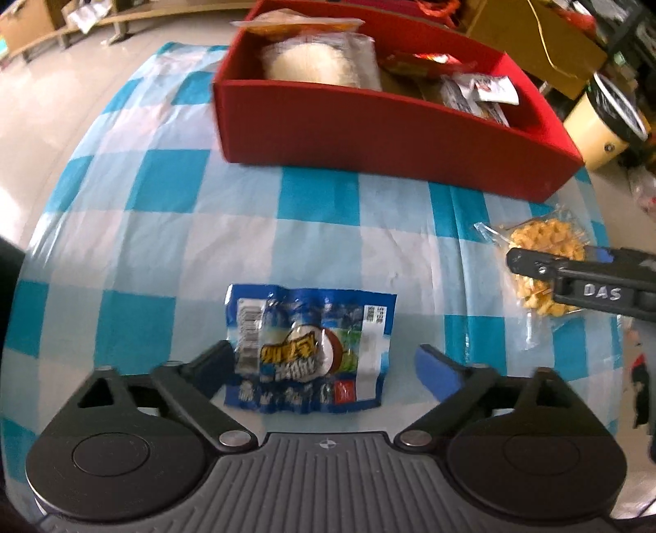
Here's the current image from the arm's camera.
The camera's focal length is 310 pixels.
Compute the depth of the blue snack packet at pixel x=308, y=348 in camera coordinates. [cm] Round it. -> 15
Is the camera more than 44 cm away from the spot at pixel x=560, y=217? Yes or no? -> No
If I'm looking through this camera, how far away is the spot at pixel x=145, y=355? [cm] Round it. -> 15
depth of the spot at pixel x=257, y=320
[cm] Round it. -> 15
What's the range from the camera to the spot at pixel x=420, y=126? [cm] Round it. -> 17
What is the distance between the camera and the spot at pixel x=311, y=165? [cm] Round it. -> 20
How far off is the blue snack packet at pixel x=308, y=348 from the spot at pixel x=435, y=316? [cm] Round it. -> 9
